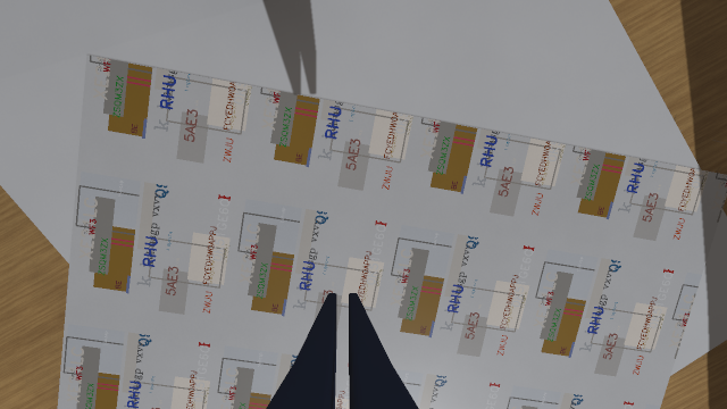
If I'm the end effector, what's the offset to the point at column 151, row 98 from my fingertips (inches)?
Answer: left 3.2; up 2.8; forward 2.7
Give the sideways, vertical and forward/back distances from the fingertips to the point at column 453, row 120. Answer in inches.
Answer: right 2.0; up 2.4; forward 2.9
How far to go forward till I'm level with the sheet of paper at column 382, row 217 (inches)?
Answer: 2.8
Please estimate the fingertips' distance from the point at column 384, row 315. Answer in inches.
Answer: 3.2
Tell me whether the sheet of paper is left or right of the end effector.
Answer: right
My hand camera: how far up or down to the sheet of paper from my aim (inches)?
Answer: up 0.7
